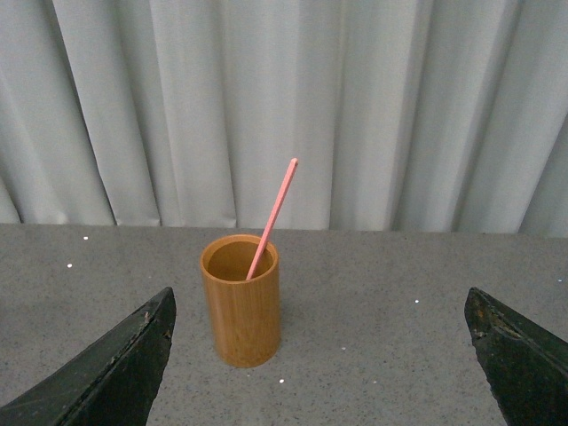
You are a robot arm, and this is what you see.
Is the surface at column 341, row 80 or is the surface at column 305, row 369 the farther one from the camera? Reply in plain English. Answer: Probably the surface at column 341, row 80.
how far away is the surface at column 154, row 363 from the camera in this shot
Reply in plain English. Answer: The surface at column 154, row 363 sits about 8.6 cm away.
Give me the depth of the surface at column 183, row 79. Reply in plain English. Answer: It's 50.0 cm away.
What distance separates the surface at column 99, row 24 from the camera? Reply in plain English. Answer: Looks like 47.2 cm.
